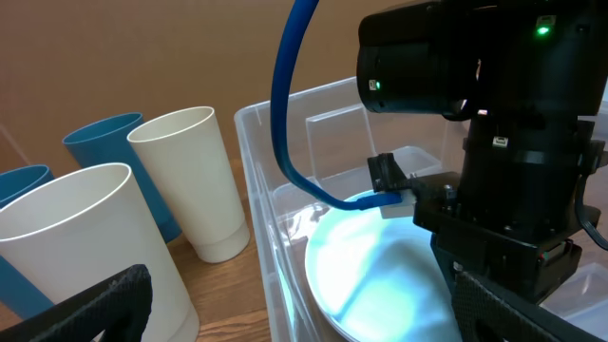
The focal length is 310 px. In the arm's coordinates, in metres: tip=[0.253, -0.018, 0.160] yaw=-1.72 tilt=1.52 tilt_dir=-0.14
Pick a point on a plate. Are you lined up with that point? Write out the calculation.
Plate: pixel (381, 271)
Going straight down, the gripper lands: below the picture
Error right in the picture ≈ 0.042 m
Error up in the picture ≈ 0.139 m
Picture right, in the arm's axes = (cos(yaw), sin(yaw)) = (cos(-1.72), sin(-1.72)) = (-0.149, -0.989)
Picture up, in the arm's axes = (-sin(yaw), cos(yaw)) = (0.989, -0.149)
Move = error right × picture right + error up × picture up = 0.042 × (-0.149, -0.989) + 0.139 × (0.989, -0.149) = (0.131, -0.062) m
New position = tip + move = (0.253, -0.018) + (0.131, -0.062) = (0.384, -0.080) m
Length of the move = √(0.131² + (-0.062)²) = 0.145 m
Lined up (within 0.02 m)? 0.145 ≥ 0.02, so no
